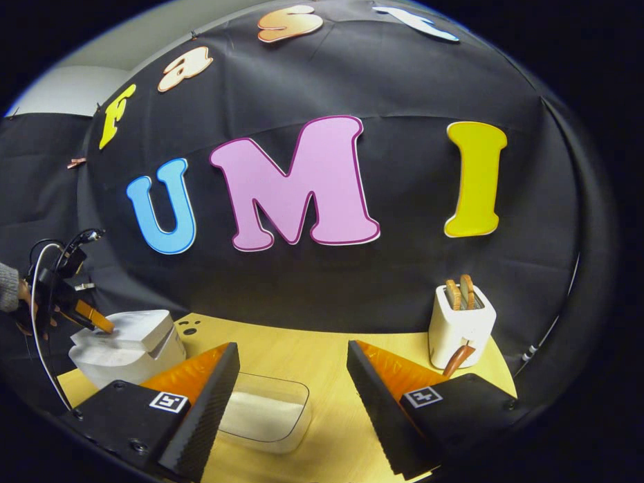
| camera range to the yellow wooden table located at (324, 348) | 556 mm |
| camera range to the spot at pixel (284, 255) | 531 mm |
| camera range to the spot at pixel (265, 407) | 304 mm |
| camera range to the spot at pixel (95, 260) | 608 mm |
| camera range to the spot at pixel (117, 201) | 559 mm |
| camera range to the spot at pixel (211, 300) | 668 mm |
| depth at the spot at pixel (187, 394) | 63 mm |
